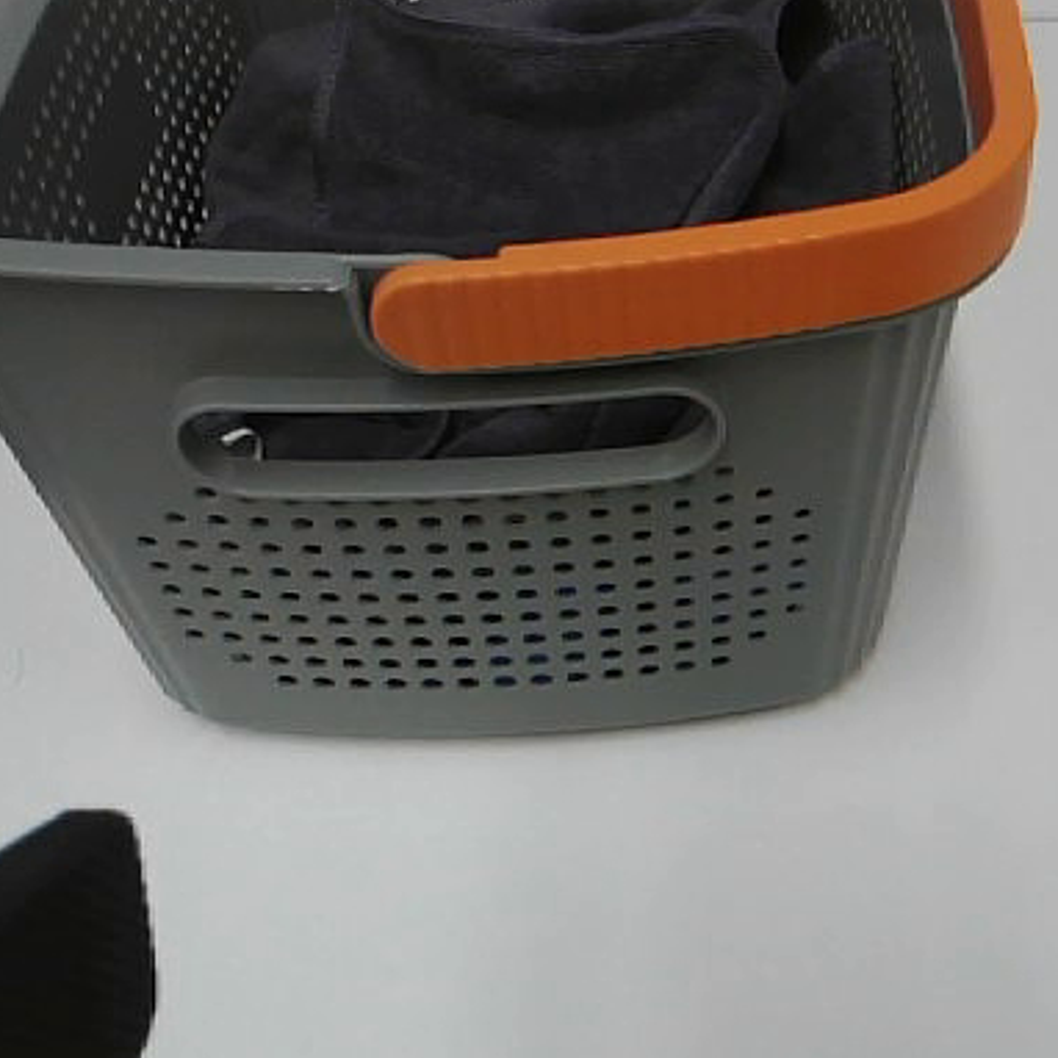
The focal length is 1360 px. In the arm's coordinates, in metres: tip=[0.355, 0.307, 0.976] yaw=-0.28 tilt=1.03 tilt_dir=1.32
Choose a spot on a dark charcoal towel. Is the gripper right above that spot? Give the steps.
Dark charcoal towel: pixel (524, 106)
Going straight down, the gripper lands: below the image
Error right in the image ≈ -0.054 m
Error up in the image ≈ 0.331 m
Image right, in the arm's axes = (cos(yaw), sin(yaw)) = (cos(-0.28), sin(-0.28)) = (0.961, -0.276)
Image up, in the arm's axes = (-sin(yaw), cos(yaw)) = (0.276, 0.961)
Move = error right · image right + error up · image up = -0.054 · (0.961, -0.276) + 0.331 · (0.276, 0.961) = (0.039, 0.333) m
Goal = tip + move = (0.355, 0.307) + (0.039, 0.333) = (0.394, 0.640) m
Distance to move = √(0.039² + 0.333²) = 0.335 m
Lined up (within 0.02 m)? 0.335 ≥ 0.02, so no
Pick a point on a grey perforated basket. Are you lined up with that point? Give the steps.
Grey perforated basket: pixel (499, 580)
Going straight down, the gripper lands: below the image
Error right in the image ≈ -0.050 m
Error up in the image ≈ 0.157 m
Image right, in the arm's axes = (cos(yaw), sin(yaw)) = (cos(-0.28), sin(-0.28)) = (0.961, -0.276)
Image up, in the arm's axes = (-sin(yaw), cos(yaw)) = (0.276, 0.961)
Move = error right · image right + error up · image up = -0.050 · (0.961, -0.276) + 0.157 · (0.276, 0.961) = (-0.005, 0.165) m
Goal = tip + move = (0.355, 0.307) + (-0.005, 0.165) = (0.350, 0.472) m
Distance to move = √((-0.005)² + 0.165²) = 0.165 m
Lined up (within 0.02 m)? 0.165 ≥ 0.02, so no
